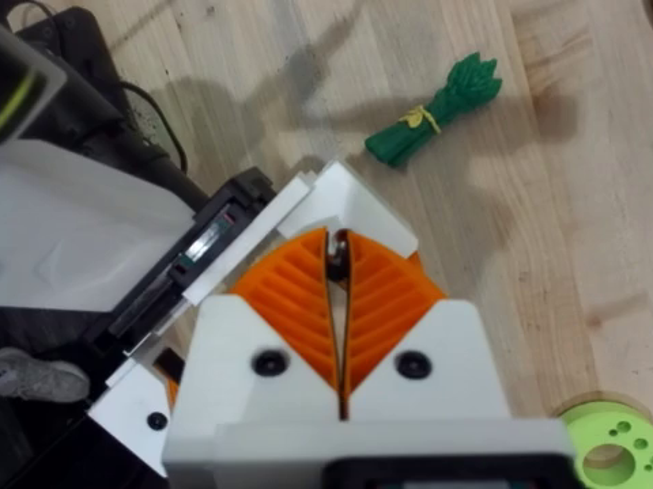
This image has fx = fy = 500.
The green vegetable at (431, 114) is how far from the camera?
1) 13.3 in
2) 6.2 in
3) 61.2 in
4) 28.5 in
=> 1
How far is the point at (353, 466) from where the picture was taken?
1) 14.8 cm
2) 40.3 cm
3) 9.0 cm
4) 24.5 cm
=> 3
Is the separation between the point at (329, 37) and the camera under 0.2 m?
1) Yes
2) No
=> 2
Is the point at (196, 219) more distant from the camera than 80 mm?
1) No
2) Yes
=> 2
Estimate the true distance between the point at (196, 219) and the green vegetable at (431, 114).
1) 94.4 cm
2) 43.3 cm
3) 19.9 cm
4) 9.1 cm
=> 3
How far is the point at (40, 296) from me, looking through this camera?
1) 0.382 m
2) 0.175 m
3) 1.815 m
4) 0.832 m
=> 2
